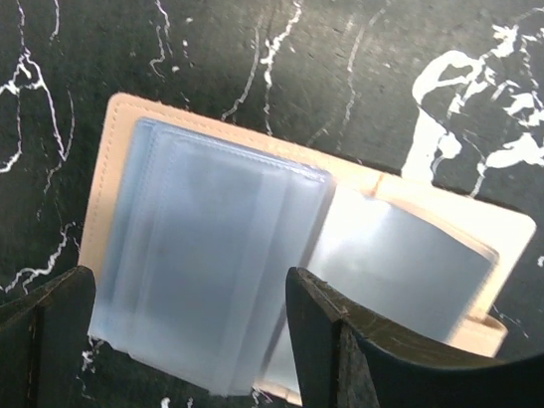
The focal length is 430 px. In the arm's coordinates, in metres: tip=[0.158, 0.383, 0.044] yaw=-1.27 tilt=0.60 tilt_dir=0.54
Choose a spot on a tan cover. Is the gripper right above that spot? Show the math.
Tan cover: pixel (494, 229)
Going straight down, the gripper lands at: (198, 253)
Offset right in the picture ≈ 0.109 m
Offset up in the picture ≈ 0.013 m
Picture right, in the arm's axes = (cos(yaw), sin(yaw)) = (cos(-1.27), sin(-1.27)) = (0.296, -0.955)
Picture up, in the arm's axes = (-sin(yaw), cos(yaw)) = (0.955, 0.296)
Move = offset right × picture right + offset up × picture up = 0.109 × (0.296, -0.955) + 0.013 × (0.955, 0.296) = (0.045, -0.100) m
Goal = tip + move = (0.158, 0.383) + (0.045, -0.100) = (0.203, 0.283) m
Length of the move = √(0.045² + (-0.100)²) = 0.110 m
Lined up (within 0.02 m)? 0.110 ≥ 0.02, so no
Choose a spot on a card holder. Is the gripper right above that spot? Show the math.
Card holder: pixel (222, 204)
Going straight down, the gripper lands at: (198, 253)
Offset right in the picture ≈ 0.009 m
Offset up in the picture ≈ 0.020 m
Picture right, in the arm's axes = (cos(yaw), sin(yaw)) = (cos(-1.27), sin(-1.27)) = (0.296, -0.955)
Picture up, in the arm's axes = (-sin(yaw), cos(yaw)) = (0.955, 0.296)
Move = offset right × picture right + offset up × picture up = 0.009 × (0.296, -0.955) + 0.020 × (0.955, 0.296) = (0.022, -0.003) m
Goal = tip + move = (0.158, 0.383) + (0.022, -0.003) = (0.180, 0.380) m
Length of the move = √(0.022² + (-0.003)²) = 0.022 m
Lined up (within 0.02 m)? 0.022 ≥ 0.02, so no
